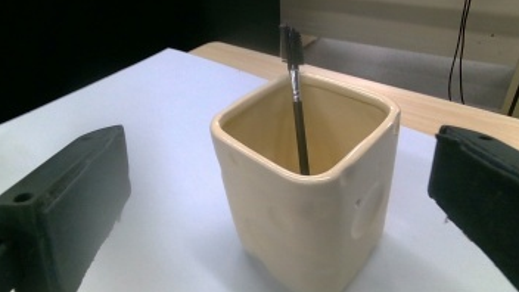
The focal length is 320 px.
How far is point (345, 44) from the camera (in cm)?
191.7
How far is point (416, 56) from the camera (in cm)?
153.8
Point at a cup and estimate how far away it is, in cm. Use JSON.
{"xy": [310, 217], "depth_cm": 14.3}
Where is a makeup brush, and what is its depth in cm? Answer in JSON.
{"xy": [291, 36], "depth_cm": 19.0}
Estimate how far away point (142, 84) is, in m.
0.484
